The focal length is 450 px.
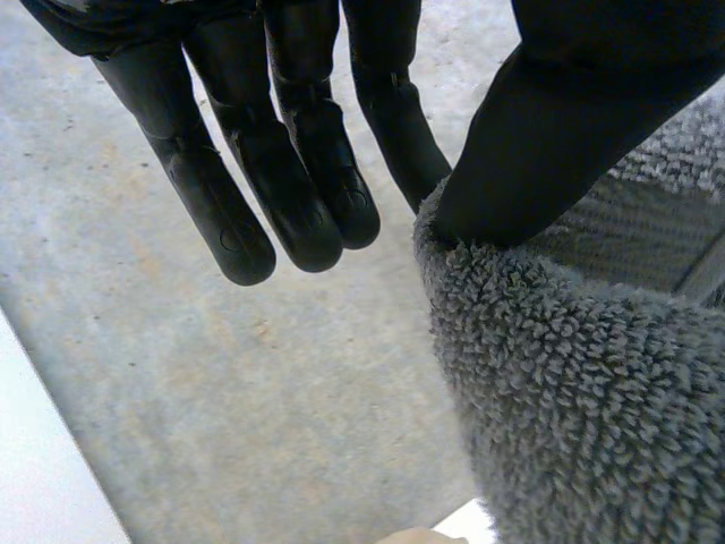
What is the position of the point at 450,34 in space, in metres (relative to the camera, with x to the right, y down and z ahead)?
(0.159, -0.443, 0.812)

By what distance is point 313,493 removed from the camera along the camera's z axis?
69.0 centimetres

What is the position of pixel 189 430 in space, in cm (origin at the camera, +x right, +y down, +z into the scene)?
(-27.0, 23.9, 68.6)

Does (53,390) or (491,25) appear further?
(491,25)

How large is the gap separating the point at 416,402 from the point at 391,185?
0.367 m

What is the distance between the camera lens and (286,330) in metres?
0.718

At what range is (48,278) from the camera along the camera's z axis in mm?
696

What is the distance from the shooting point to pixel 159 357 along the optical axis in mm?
696

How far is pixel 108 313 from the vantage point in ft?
2.287

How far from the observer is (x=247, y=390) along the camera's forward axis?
0.701m

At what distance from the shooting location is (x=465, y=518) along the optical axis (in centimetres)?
66.8

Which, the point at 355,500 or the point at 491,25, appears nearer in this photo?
the point at 355,500

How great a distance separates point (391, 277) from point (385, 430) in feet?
0.812

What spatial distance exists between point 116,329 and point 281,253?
284 mm

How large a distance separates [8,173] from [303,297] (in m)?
0.515

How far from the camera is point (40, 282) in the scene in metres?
0.694

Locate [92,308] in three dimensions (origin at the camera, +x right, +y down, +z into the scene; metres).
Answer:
(-0.427, 0.052, 0.696)

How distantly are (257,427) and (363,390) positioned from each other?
17.5 cm

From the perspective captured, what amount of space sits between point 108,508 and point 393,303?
52.0 centimetres

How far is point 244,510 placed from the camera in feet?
2.225
